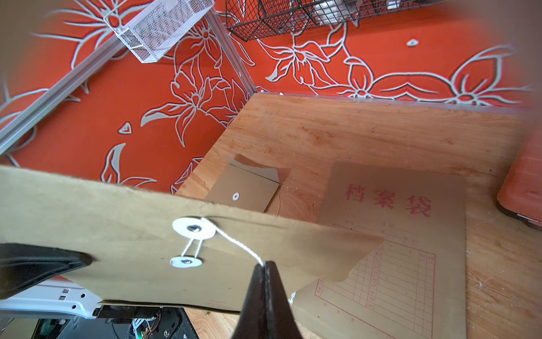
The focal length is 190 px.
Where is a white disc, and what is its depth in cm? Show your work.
Pixel: (190, 227)
Edge pixels: (172, 225), (215, 231)
Size in the image = √((215 − 172)² + (231 − 225)²) = 43 px
Actual size ≈ 2.4 cm
Depth = focal length × actual size / size in the image = 190 × 2.4 / 43 = 10.6 cm
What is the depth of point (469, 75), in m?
0.404
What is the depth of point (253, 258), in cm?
13.9
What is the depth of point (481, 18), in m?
0.337
